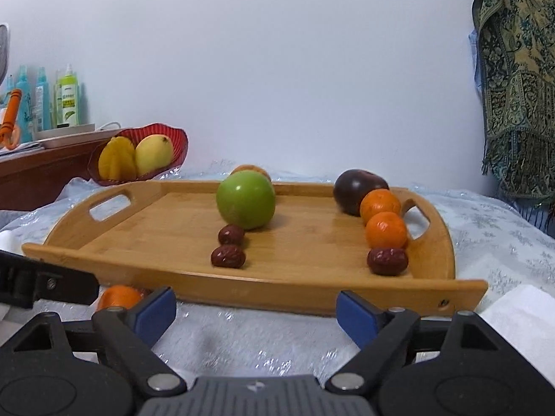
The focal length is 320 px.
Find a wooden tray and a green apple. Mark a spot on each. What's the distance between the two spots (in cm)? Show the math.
Wooden tray: pixel (308, 256), depth ≈ 25.4 cm
Green apple: pixel (245, 197), depth ≈ 29.0 cm
Gap in the image plane ≈ 7.3 cm
Depth gap = 29.0 − 25.4 = 3.6 cm
Straight-line distance = √(gap in the image plane² + depth gap²) = √(7.3² + 3.6²) = 8.1 cm
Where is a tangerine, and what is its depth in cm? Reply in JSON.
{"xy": [386, 229], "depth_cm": 24.4}
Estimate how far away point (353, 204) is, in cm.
33.0
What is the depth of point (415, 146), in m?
0.672
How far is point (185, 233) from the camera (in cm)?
30.7
